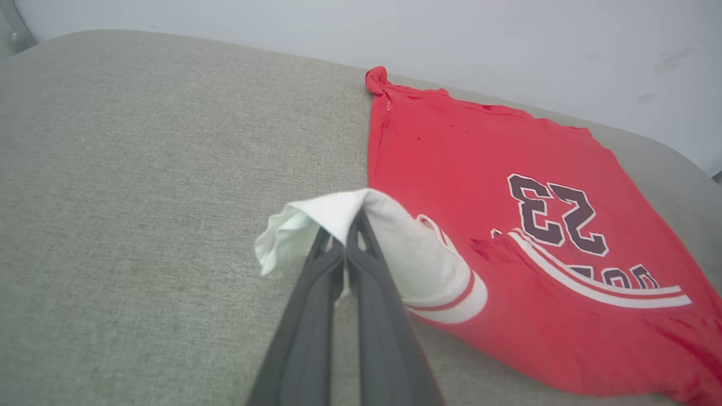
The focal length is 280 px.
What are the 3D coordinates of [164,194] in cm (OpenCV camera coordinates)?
(-13.8, 0.1, 19.3)

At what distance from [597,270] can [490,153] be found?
14.6cm

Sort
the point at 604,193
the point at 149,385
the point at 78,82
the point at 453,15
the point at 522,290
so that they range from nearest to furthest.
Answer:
1. the point at 149,385
2. the point at 522,290
3. the point at 78,82
4. the point at 604,193
5. the point at 453,15

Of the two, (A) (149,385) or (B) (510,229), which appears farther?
(B) (510,229)

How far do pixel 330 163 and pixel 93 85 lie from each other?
0.25m

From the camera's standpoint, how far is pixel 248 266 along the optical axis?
173 mm

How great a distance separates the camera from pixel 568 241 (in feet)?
0.78

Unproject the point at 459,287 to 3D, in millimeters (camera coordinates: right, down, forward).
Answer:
(43, 41, 119)

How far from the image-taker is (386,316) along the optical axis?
0.06 meters

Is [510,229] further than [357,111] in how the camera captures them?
No

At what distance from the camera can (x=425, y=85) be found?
0.42m

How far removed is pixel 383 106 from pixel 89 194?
0.886ft

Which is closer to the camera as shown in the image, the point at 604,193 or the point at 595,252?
the point at 595,252

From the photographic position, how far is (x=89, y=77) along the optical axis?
27.0cm

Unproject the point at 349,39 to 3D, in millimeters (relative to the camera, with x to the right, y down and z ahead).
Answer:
(-19, -309, 548)

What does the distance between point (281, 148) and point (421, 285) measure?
179 mm

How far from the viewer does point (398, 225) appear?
0.344 ft

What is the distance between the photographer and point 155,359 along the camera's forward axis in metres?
0.14

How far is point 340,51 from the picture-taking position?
56.3cm

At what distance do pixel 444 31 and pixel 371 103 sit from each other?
1.118 feet

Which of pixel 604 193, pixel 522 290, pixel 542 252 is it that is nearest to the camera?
pixel 522 290

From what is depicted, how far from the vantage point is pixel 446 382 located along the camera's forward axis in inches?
6.32

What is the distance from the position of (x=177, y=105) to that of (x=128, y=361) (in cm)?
21.8
